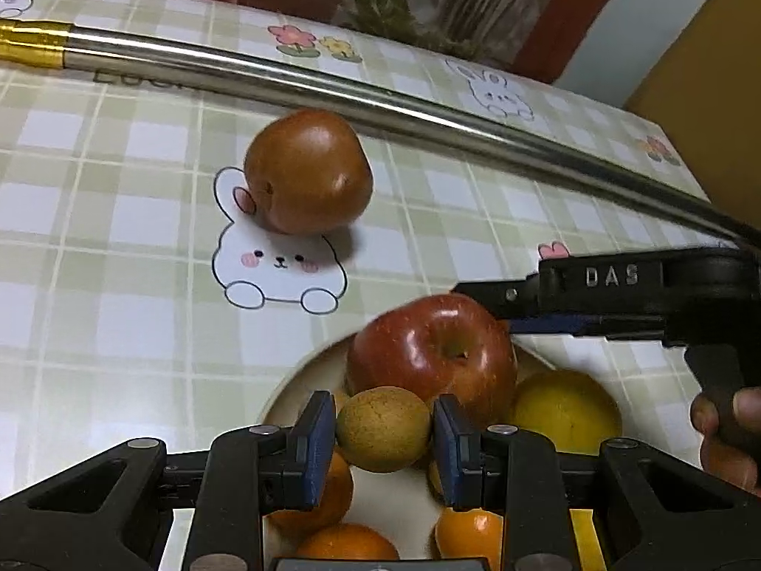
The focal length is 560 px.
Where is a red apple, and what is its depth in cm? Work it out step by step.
Pixel: (434, 346)
Endpoints: (361, 330), (516, 372)
Apparent size = √((516 - 361)² + (372 - 330)²) = 161 px
Actual size ≈ 6.6 cm
Depth = focal length × actual size / apparent size = 560 × 6.6 / 161 = 23.0 cm
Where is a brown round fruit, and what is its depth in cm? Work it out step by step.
Pixel: (307, 169)
Endpoints: (283, 117), (331, 229)
Apparent size = √((331 - 283)² + (229 - 117)²) = 122 px
Actual size ≈ 6.2 cm
Depth = focal length × actual size / apparent size = 560 × 6.2 / 122 = 28.5 cm
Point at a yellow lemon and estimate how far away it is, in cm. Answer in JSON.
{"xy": [565, 406], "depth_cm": 22.9}
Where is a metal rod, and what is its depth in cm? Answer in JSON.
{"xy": [28, 43], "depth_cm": 27.8}
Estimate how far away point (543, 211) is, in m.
0.415
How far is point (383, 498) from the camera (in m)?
0.223
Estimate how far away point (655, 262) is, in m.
0.184
